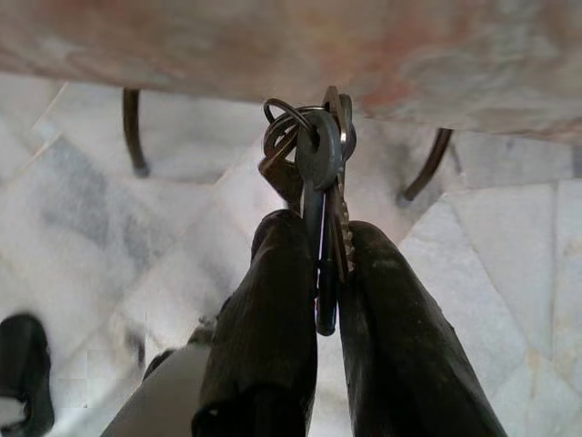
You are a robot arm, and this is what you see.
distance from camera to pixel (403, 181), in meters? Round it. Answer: 0.68 m
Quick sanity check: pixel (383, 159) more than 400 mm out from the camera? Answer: Yes
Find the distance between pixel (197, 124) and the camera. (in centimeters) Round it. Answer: 64 cm
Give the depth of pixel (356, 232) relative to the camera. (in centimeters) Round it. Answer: 8 cm
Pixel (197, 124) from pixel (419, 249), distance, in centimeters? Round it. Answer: 46 cm
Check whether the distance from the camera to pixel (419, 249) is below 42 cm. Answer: No
